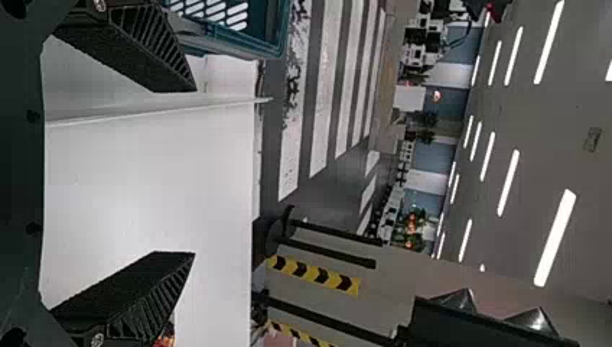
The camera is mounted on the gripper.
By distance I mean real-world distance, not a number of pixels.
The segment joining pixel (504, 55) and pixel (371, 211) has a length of 551.3 cm.
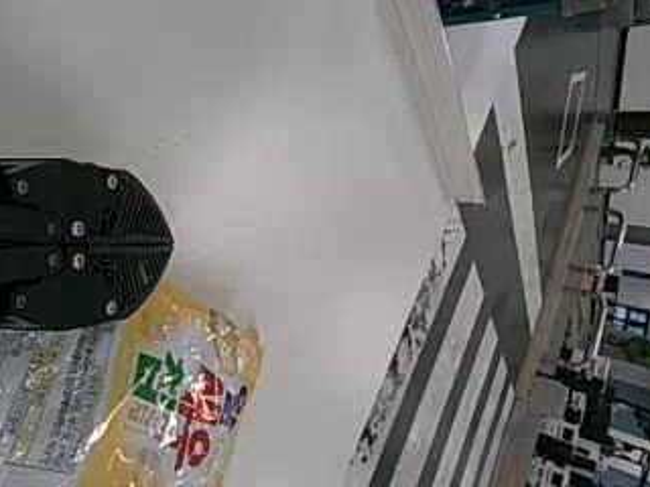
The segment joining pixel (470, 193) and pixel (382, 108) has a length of 20.9 cm.
